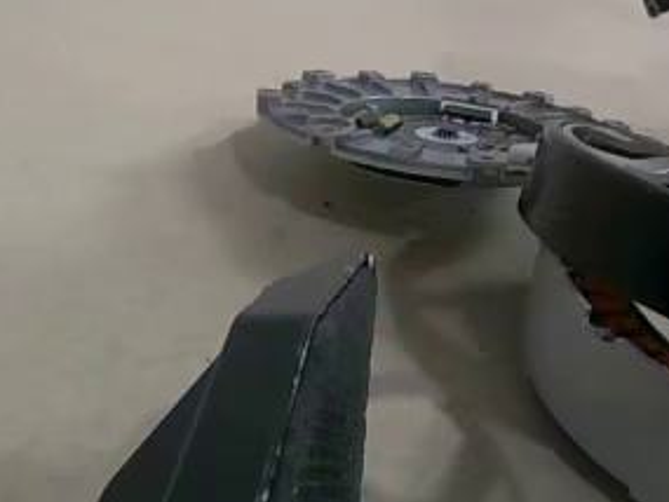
Of the two, the spot at 458,388 and the spot at 242,181, which is closest to the camera?
A) the spot at 242,181
B) the spot at 458,388
Answer: B
Is the spot at 646,432 farther from the camera than the spot at 538,350, or is it the other way around?
A) the spot at 538,350
B) the spot at 646,432
Answer: A
Quick check: how far is the spot at 242,181 from the spot at 534,191?
A) 19.3 cm
B) 8.8 cm
C) 4.0 cm
D) 1.9 cm
Answer: B
i need the depth for the spot at 144,482
A) 3.3 cm
B) 7.1 cm
C) 15.3 cm
D) 1.5 cm
Answer: B
